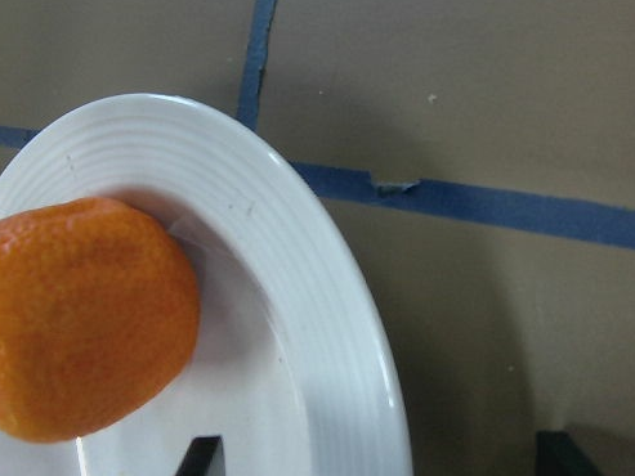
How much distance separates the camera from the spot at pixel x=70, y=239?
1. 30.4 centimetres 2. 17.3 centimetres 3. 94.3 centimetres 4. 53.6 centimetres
2
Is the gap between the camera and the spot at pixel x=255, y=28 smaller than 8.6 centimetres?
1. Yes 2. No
2
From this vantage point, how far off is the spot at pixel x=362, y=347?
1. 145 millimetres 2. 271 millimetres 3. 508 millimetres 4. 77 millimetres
1
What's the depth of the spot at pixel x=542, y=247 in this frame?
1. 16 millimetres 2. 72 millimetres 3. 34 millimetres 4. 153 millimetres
4
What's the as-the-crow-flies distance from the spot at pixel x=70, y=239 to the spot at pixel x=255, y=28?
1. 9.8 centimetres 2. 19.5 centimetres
1
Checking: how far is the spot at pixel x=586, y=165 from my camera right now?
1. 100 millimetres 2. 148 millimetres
2
